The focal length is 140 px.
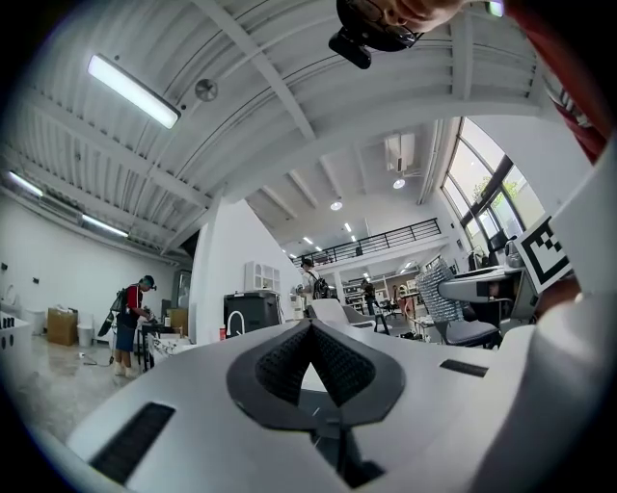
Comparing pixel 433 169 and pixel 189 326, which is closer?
pixel 189 326

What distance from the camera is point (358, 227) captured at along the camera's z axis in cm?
684.1

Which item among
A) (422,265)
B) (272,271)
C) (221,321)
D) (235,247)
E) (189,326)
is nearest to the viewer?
(221,321)

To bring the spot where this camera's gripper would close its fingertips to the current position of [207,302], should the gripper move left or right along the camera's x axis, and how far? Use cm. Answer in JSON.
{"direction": "left", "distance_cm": 109.7}

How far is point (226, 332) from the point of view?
47.99 inches

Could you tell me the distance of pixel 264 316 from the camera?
4.707 ft

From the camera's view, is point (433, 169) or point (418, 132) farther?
point (433, 169)

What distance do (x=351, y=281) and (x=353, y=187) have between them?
466.1cm

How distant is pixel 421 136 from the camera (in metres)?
3.504

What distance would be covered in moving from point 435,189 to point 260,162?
6.649m

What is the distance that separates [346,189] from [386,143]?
2.999m

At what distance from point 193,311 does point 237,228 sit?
2.060 metres

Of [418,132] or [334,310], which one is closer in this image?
[334,310]

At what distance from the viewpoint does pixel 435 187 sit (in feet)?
14.884

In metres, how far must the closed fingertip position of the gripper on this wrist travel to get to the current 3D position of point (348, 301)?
6.882

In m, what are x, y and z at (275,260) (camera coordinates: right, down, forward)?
(-0.978, 0.344, 4.264)

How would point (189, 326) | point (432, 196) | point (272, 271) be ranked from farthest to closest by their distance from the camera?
point (432, 196) > point (272, 271) > point (189, 326)

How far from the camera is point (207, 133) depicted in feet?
3.988

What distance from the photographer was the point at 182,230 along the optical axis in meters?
2.398

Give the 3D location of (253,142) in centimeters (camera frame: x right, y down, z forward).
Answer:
(-66.0, -129.0, 145.7)

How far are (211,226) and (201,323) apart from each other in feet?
3.907

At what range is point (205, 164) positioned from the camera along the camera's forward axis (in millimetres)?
1576

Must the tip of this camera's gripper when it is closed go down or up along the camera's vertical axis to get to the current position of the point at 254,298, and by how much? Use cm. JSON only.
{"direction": "down", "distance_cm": 48.8}

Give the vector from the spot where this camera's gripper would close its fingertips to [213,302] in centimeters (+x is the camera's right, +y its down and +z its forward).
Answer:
(-106.2, 55.0, 129.6)

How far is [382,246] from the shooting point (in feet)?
19.531

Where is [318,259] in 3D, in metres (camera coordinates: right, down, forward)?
(0.556, 0.558, 7.621)

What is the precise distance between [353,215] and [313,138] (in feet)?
19.742
